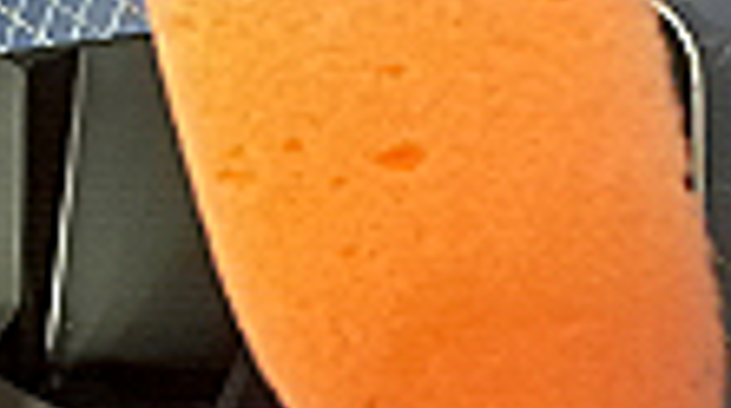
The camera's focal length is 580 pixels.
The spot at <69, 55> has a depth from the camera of 43 centimeters.
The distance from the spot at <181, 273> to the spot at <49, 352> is 13 centimeters.
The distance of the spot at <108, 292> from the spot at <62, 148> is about 12 centimeters.
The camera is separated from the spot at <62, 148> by 43 centimeters.
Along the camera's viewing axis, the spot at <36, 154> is 41 centimeters out.
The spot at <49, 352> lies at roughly 42 centimeters from the camera.
